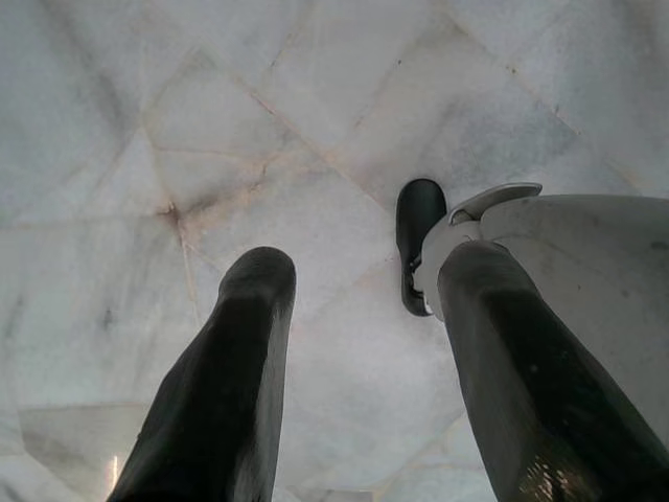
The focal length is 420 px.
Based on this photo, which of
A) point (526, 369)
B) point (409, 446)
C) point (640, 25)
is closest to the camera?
point (526, 369)

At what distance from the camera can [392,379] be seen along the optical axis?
24.95 inches

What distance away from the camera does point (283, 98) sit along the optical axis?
22.71 inches

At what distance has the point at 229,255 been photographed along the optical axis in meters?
0.627

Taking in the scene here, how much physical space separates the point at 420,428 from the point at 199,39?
25.56 inches

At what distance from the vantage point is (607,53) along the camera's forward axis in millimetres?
539

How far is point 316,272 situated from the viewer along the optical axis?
61.8 cm

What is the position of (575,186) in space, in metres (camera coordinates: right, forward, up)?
(0.323, 0.569, 0.087)

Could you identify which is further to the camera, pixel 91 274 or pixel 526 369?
pixel 91 274

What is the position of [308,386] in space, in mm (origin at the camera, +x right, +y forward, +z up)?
(-44, 650, -209)

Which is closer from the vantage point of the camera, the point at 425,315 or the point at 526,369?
the point at 526,369

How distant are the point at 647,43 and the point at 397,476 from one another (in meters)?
0.699

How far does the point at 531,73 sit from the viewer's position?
1.798 ft

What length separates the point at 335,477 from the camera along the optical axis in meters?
0.672

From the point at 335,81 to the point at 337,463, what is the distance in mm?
577

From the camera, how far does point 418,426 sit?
2.110 feet

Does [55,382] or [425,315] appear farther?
[55,382]

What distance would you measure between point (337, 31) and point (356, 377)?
48.9cm

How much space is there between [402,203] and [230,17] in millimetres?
342

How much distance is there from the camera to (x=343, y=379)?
2.105ft

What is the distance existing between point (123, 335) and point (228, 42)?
1.548ft

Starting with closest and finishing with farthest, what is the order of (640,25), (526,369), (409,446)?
(526,369), (640,25), (409,446)

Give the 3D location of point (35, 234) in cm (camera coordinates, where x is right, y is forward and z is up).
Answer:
(-47.3, 65.2, 2.6)
